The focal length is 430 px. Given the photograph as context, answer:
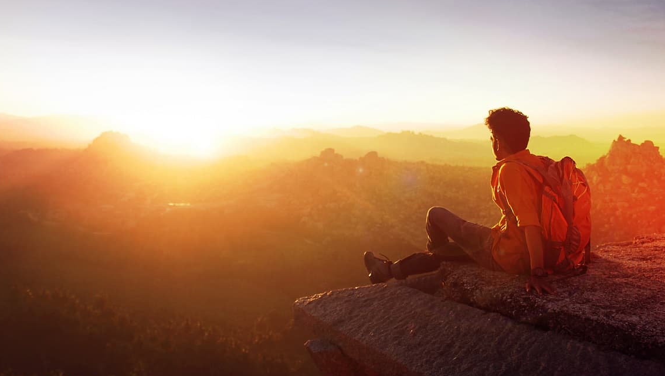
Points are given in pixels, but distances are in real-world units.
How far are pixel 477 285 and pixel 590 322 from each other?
3.82 ft

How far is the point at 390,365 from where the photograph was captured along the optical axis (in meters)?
4.15

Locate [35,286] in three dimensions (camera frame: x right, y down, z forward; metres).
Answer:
(-9.02, 3.00, 12.81)

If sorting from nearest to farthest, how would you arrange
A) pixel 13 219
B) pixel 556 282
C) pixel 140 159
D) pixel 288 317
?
pixel 556 282 → pixel 288 317 → pixel 13 219 → pixel 140 159

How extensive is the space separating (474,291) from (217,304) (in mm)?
11365

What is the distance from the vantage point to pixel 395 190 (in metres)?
27.5

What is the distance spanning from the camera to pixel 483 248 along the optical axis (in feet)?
15.5

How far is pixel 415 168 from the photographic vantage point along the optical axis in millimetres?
30419

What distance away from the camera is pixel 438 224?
5.16 meters

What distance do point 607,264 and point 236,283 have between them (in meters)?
13.5

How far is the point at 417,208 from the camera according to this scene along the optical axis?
24957mm

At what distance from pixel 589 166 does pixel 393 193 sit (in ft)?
35.4

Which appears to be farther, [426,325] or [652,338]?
[426,325]

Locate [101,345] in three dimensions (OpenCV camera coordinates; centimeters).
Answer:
(-503, 343, 921)

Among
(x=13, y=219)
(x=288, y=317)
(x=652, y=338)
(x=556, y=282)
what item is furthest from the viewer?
(x=13, y=219)

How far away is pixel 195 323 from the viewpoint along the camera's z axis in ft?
38.1

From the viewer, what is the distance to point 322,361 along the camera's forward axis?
4876 mm

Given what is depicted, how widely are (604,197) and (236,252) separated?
57.1 ft

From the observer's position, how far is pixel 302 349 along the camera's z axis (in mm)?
11527

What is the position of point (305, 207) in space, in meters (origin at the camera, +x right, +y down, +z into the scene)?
(-1.69, 1.22, 26.31)

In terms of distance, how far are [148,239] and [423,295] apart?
61.3 feet

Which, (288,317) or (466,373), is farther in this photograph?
(288,317)

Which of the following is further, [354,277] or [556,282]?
[354,277]
